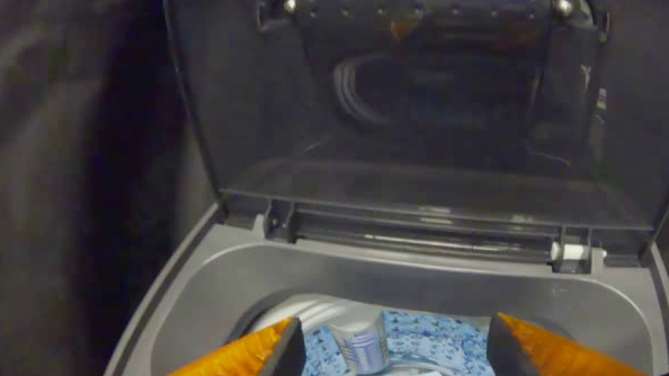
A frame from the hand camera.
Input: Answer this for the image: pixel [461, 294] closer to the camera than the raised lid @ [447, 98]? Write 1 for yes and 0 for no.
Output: 0
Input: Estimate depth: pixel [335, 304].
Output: ~10.6 in
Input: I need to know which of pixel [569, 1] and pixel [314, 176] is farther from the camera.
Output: pixel [314, 176]
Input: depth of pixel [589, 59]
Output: ~5.7 in
